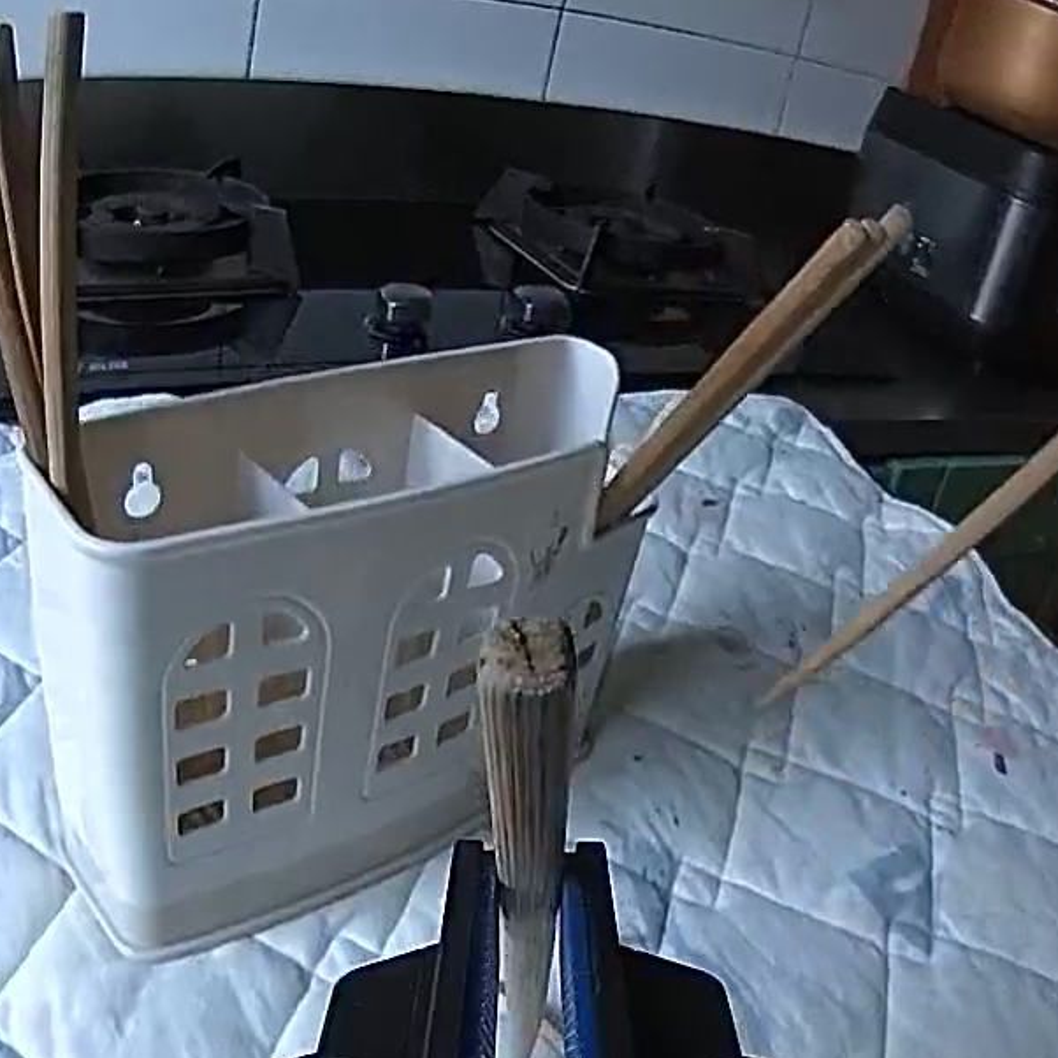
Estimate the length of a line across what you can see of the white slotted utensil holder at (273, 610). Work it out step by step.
Real size: about 15.7 cm
Edges: (305, 378), (385, 872)
Apparent size = sqrt((385 - 305)^2 + (872 - 378)^2) = 500 px
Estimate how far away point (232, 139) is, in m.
0.982
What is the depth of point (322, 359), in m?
0.722
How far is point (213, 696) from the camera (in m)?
0.256
